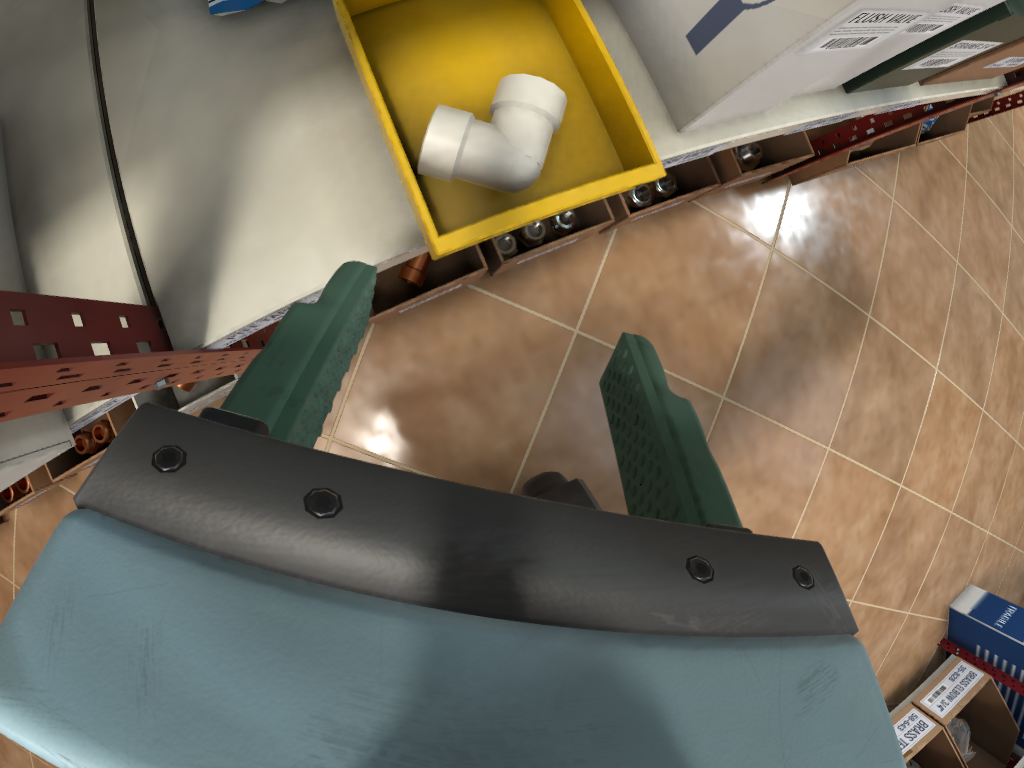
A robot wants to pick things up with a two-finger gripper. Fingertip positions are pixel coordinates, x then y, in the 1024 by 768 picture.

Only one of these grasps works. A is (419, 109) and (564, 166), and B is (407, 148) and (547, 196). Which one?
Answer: A

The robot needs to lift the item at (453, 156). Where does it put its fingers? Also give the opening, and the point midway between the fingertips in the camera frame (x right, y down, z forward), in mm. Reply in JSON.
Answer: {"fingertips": [[414, 121], [560, 166]], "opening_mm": 80, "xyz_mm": [-12, -124, 249]}

